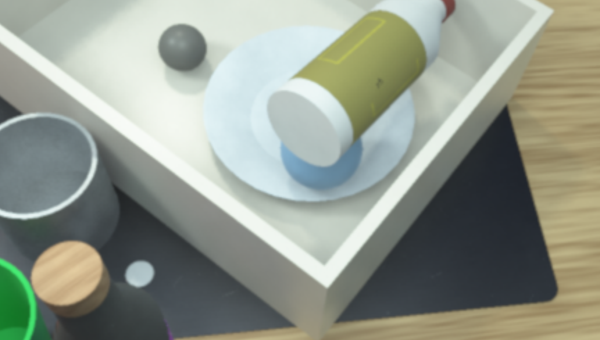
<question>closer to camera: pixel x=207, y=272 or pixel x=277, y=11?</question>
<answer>Pixel x=207, y=272 is the nearer one.</answer>
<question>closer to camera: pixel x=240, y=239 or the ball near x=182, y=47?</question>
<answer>Pixel x=240, y=239 is the nearer one.</answer>
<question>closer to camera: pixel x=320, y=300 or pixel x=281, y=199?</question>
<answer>Pixel x=320, y=300 is the nearer one.</answer>
